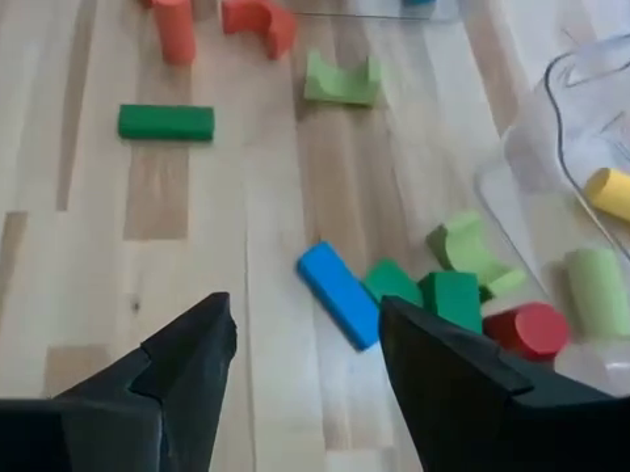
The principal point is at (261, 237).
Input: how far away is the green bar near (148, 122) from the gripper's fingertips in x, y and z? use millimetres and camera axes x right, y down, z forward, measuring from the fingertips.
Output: [-104, -110, 222]
